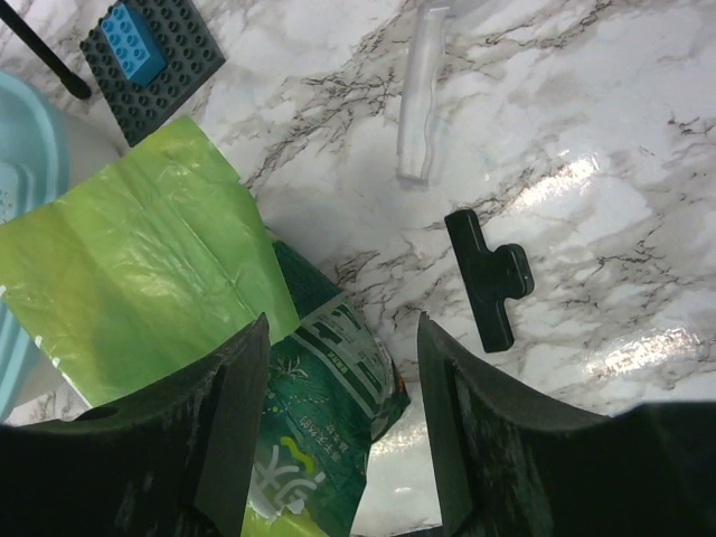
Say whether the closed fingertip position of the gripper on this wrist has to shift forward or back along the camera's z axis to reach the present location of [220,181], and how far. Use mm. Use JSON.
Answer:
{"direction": "forward", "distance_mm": 66}

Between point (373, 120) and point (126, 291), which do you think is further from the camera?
point (373, 120)

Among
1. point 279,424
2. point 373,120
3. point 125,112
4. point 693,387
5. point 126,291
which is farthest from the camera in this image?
point 125,112

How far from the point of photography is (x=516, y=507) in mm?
62

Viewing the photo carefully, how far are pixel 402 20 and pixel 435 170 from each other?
0.12 meters

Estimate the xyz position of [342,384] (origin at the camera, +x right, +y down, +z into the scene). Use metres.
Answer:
(-0.011, 0.066, 0.257)

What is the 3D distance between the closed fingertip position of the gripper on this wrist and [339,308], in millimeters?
144

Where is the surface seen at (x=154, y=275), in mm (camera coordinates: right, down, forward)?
(-98, 2, 207)

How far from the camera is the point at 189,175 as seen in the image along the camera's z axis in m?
0.22

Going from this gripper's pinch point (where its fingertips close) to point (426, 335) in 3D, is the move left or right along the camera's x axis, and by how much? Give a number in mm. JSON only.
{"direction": "right", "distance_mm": 26}

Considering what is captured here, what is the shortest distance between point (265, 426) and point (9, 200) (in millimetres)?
277

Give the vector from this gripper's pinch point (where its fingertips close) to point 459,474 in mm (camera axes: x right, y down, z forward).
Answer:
(26, 22, -60)

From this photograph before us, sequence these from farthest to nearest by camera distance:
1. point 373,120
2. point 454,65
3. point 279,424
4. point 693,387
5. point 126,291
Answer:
point 373,120 → point 454,65 → point 693,387 → point 279,424 → point 126,291

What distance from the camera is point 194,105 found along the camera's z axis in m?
0.40

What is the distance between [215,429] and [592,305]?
265 mm

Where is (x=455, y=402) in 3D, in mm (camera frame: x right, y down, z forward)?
(20, 27, 91)

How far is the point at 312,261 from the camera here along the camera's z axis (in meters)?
0.36

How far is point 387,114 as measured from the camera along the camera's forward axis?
332mm

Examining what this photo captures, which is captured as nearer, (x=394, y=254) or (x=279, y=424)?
(x=279, y=424)

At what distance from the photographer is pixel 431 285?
1.063 ft

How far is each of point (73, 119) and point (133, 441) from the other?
0.42 meters

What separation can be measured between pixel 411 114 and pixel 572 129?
0.347 ft

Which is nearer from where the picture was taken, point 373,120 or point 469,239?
point 469,239

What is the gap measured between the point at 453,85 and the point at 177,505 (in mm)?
310

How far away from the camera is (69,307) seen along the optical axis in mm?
196

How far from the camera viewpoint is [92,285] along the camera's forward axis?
202 mm

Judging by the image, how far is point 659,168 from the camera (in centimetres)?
26.8
